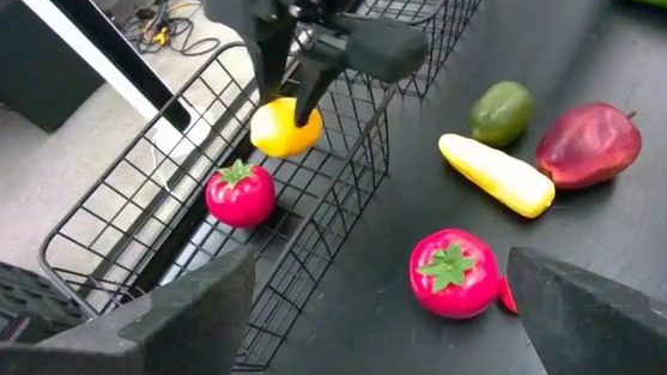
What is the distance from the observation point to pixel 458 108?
44.0 centimetres

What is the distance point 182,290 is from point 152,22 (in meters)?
3.121

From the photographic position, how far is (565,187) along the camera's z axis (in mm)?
331

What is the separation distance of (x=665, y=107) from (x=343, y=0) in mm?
332

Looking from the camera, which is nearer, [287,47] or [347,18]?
[347,18]

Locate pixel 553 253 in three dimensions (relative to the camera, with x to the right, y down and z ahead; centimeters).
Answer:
(19.0, 5.7, 32.5)

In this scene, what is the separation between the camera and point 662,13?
418 mm

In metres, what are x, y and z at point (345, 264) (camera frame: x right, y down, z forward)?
(0.012, 0.076, 0.382)

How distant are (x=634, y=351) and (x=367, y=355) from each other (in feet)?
0.962

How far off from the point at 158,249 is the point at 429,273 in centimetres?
31.2

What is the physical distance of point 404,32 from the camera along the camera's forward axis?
0.244 meters

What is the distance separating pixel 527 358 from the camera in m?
0.290

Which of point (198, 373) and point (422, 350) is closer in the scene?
point (198, 373)

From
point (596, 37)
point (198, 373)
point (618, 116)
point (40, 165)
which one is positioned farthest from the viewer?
point (40, 165)

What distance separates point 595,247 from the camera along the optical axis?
31.6 cm

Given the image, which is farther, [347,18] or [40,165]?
[40,165]

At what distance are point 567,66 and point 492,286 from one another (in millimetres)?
289

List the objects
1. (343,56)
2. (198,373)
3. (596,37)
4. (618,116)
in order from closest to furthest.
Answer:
(198,373) → (343,56) → (618,116) → (596,37)

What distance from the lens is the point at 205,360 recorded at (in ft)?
0.256

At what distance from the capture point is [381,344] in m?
0.331

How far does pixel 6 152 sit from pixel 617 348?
10.190 feet

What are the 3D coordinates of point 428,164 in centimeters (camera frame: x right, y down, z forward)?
(10.2, -2.4, 41.3)

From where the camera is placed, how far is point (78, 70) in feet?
7.756
